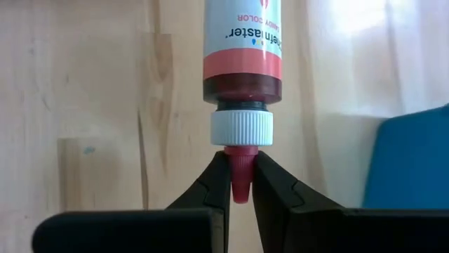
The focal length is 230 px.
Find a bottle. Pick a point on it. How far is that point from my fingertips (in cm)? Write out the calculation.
Where the fingertips would meet: pixel (245, 163), depth ≈ 10.9 cm
Bottle: pixel (242, 83), depth ≈ 8.9 cm
Forward = object depth - fingertip depth = 8.9 - 10.9 = -2.0 cm
Right of the fingertips ≈ -0.3 cm
Down from the fingertips ≈ -3.5 cm
Straight-line distance = √(forward² + right² + down²) = √((-2.0)² + (-0.3)² + (-3.5)²) = 4.0 cm
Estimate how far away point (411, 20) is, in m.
0.218
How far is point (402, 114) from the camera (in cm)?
20.8
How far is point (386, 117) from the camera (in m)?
0.203
